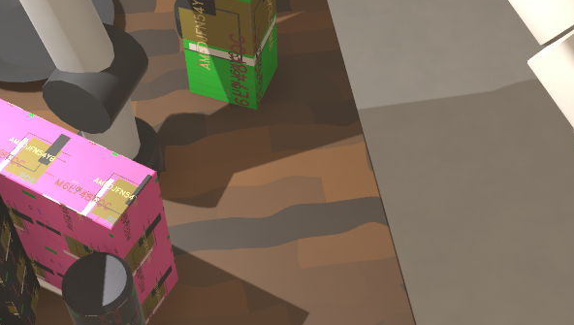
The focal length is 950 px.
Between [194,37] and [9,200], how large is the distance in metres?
0.258

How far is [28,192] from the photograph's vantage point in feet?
2.351

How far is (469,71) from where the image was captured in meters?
1.840

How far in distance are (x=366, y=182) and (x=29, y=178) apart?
1.105ft

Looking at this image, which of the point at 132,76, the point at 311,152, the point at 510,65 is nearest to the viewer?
the point at 132,76

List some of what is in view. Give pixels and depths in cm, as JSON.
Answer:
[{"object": "box", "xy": [227, 1], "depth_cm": 85.6}, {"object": "can", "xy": [108, 312], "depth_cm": 69.0}]

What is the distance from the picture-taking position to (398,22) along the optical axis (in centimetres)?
192.0

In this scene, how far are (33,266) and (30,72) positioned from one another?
0.801ft

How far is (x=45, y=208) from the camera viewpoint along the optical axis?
0.723 metres

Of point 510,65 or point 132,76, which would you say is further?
point 510,65

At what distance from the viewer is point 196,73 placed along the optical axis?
0.955m

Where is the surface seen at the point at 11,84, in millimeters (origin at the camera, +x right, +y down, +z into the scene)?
(-291, -82, 993)

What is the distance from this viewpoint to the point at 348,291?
84.4cm

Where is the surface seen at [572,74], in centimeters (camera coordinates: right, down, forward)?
(18.6, -5.7, 62.0)

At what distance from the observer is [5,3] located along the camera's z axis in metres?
1.056

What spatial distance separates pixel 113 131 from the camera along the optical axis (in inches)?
33.22

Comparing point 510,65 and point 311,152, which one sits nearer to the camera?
point 311,152

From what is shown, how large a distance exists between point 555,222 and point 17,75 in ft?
3.290
